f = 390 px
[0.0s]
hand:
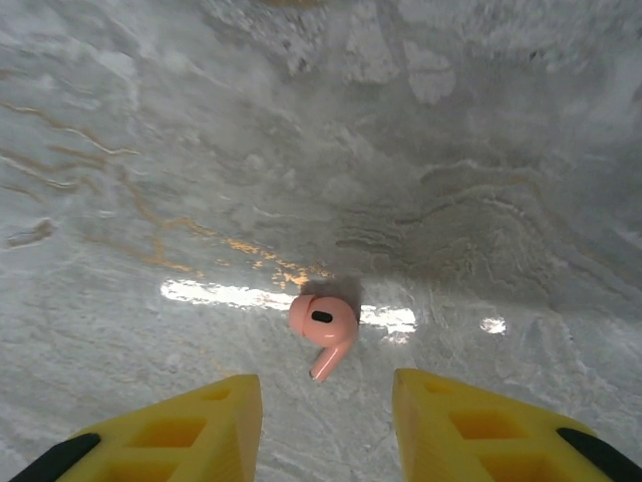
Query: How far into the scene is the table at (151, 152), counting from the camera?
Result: 12.5 centimetres.
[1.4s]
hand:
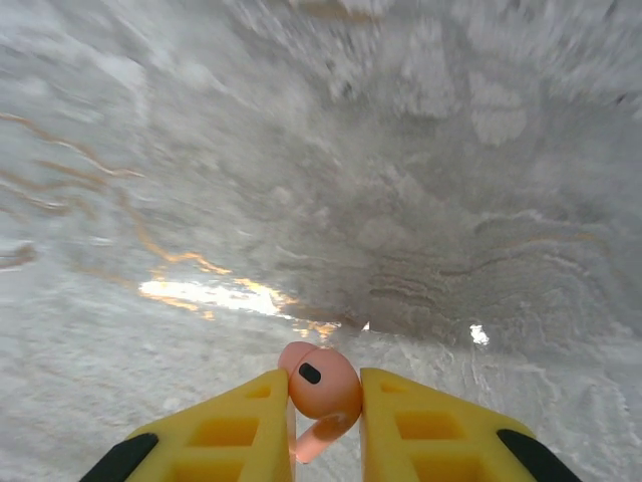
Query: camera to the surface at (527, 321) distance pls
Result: 10.1 centimetres.
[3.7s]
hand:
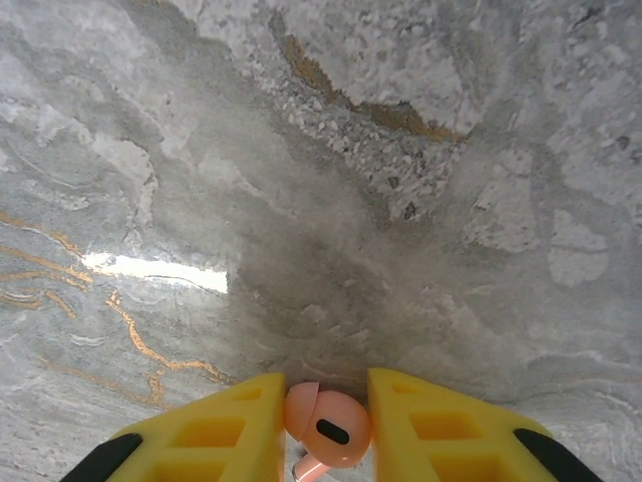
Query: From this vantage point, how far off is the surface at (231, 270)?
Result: 8.5 centimetres.
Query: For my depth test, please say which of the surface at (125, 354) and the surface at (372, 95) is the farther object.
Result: The surface at (125, 354).
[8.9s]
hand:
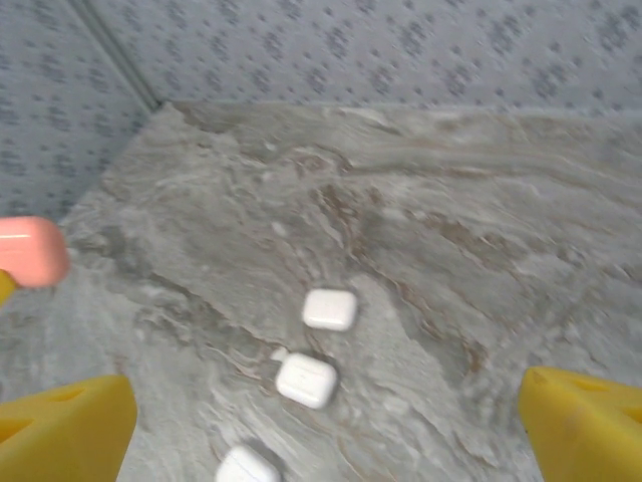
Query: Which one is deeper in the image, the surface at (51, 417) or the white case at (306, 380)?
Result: The white case at (306, 380).
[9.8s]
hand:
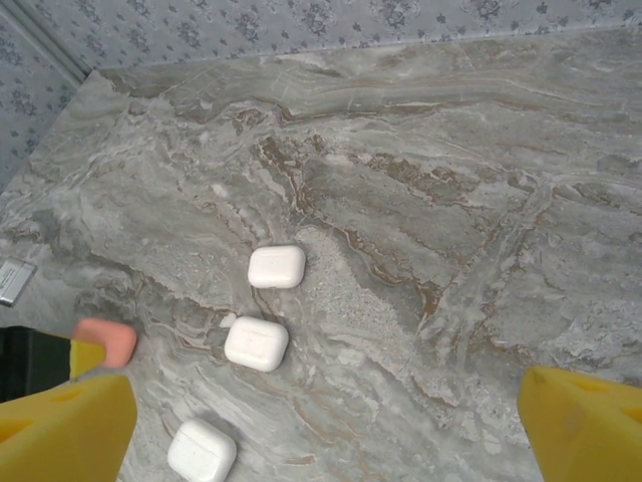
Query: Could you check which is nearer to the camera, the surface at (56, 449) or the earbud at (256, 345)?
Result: The surface at (56, 449).
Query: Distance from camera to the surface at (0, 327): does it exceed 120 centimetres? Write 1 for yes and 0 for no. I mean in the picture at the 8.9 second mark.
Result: 0
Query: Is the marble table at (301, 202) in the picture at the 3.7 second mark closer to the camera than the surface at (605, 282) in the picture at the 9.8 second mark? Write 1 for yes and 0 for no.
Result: 1
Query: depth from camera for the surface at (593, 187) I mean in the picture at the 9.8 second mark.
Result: 35.4 centimetres.
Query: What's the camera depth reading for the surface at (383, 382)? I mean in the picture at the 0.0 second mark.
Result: 13.2 centimetres.
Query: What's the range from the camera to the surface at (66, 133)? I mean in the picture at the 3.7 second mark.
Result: 7.7 centimetres.
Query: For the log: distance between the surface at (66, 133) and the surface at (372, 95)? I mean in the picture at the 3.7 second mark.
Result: 6.0 centimetres.
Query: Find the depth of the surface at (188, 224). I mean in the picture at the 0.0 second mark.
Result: 13.0 centimetres.
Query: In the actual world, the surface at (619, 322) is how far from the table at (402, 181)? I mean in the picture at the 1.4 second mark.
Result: 6.5 centimetres.
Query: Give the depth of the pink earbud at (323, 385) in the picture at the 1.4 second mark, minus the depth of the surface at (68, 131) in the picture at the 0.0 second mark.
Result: -4.2 centimetres.
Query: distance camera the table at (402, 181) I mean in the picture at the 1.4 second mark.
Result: 9.6 centimetres.
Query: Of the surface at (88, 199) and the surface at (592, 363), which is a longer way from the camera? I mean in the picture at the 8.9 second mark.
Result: The surface at (88, 199).
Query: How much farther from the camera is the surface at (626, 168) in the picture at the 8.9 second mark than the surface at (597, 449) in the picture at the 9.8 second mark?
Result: 36.9 centimetres.
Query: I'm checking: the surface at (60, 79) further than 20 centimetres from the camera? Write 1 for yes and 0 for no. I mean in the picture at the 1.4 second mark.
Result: 0
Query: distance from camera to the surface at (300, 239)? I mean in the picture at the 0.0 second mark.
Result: 12.3 centimetres.
